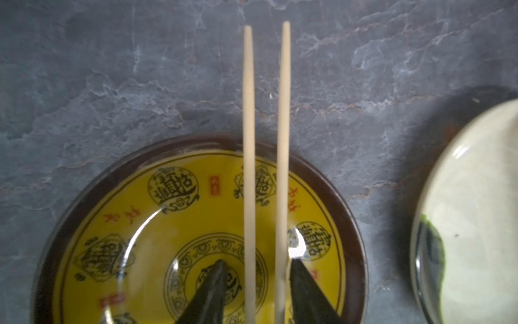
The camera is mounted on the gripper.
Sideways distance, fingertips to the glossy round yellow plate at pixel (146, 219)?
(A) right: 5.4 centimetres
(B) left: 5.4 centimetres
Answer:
(B)
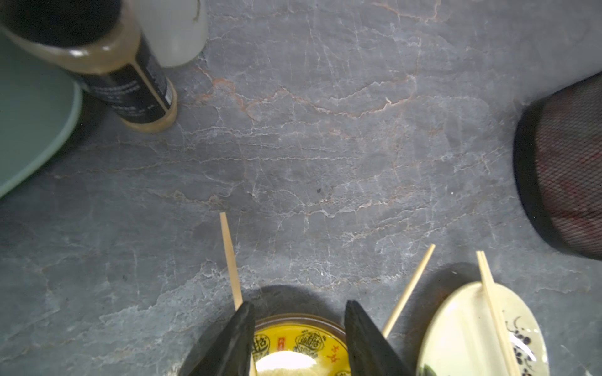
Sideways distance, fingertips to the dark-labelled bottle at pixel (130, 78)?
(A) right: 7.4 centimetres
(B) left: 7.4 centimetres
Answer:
(B)
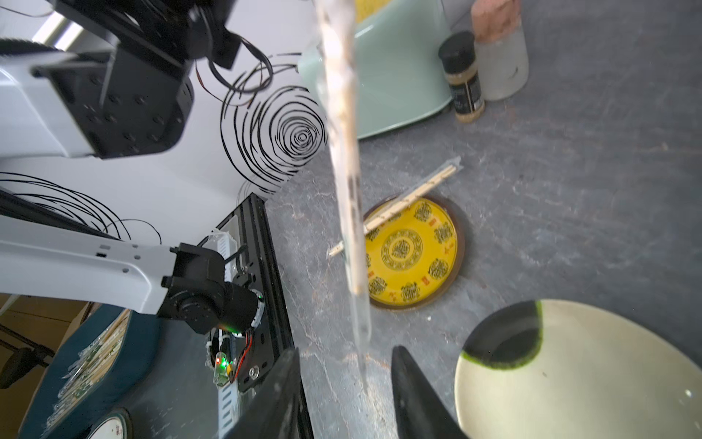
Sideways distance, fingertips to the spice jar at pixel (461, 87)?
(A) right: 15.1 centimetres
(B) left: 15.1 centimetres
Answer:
(A)
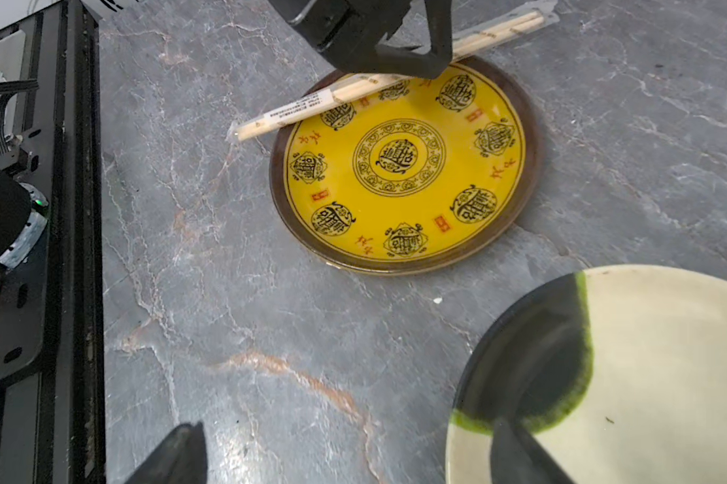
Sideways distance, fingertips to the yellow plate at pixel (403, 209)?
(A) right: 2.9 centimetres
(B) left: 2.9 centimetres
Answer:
(A)
